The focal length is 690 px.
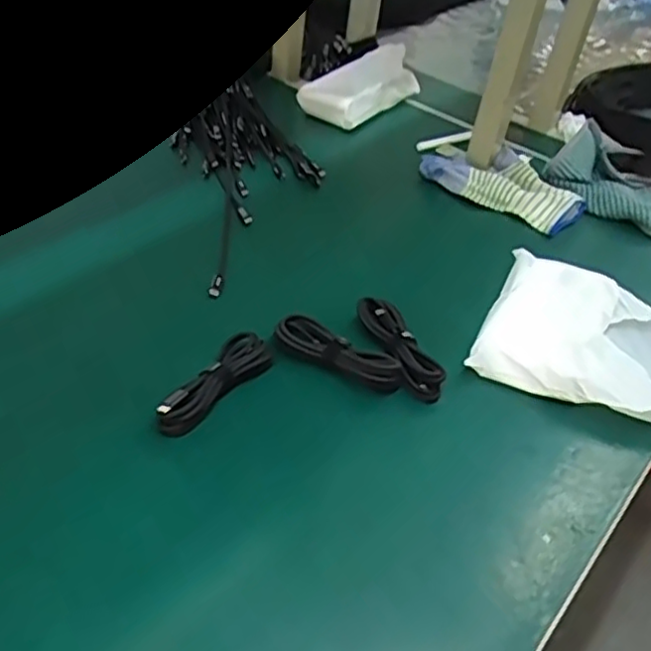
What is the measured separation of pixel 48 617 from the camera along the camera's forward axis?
0.394 m

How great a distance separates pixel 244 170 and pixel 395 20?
31.54 inches

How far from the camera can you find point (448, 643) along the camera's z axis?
0.390 metres

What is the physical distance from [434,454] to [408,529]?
2.57 inches

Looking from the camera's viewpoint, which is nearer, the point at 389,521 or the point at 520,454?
the point at 389,521

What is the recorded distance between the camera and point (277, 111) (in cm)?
90.4

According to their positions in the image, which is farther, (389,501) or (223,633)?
(389,501)

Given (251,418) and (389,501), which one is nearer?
(389,501)

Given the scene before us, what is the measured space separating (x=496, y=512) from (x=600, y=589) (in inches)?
36.24

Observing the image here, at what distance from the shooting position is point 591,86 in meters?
0.982

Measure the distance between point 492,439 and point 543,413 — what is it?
55 millimetres

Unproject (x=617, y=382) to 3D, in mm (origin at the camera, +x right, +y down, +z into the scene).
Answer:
(233, 46, 547)

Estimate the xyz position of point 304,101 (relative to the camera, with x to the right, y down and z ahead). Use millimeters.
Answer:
(-28, -289, 885)

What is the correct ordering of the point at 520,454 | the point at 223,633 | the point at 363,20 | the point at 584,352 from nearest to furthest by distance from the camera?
the point at 223,633 < the point at 520,454 < the point at 584,352 < the point at 363,20

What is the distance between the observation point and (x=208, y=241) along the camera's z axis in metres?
0.654

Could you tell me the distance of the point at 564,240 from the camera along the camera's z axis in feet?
2.421

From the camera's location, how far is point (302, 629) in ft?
1.314

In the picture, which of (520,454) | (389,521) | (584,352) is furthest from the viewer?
(584,352)

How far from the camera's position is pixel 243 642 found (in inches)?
15.31

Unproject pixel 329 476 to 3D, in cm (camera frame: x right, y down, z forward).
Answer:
(0.3, 10.6, 47.9)

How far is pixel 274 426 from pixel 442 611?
6.97 inches

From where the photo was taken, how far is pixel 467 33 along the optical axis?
1.302 meters

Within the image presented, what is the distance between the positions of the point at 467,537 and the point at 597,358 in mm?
206
